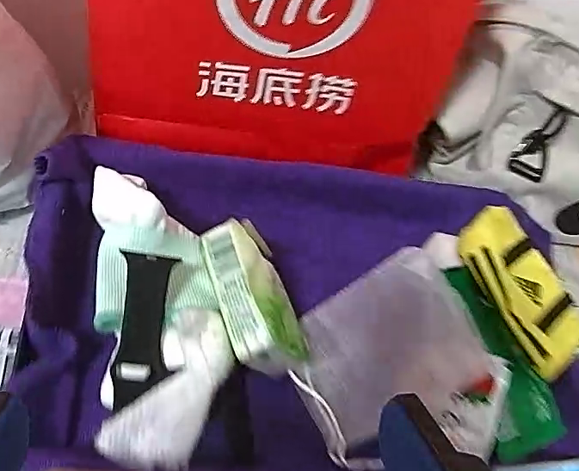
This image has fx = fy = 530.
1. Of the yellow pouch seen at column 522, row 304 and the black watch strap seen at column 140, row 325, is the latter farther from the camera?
no
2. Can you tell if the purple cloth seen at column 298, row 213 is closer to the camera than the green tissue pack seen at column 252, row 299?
no
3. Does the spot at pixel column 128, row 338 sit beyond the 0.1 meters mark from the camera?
yes
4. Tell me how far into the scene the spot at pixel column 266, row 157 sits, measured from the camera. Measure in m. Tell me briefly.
The range from the camera to the spot at pixel column 266, row 157 is 0.358 meters.
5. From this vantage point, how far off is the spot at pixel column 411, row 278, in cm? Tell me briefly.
Along the camera's viewing axis, the spot at pixel column 411, row 278 is 30.6 centimeters out.
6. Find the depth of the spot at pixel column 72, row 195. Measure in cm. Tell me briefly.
The spot at pixel column 72, row 195 appears at a camera distance of 30.1 centimeters.
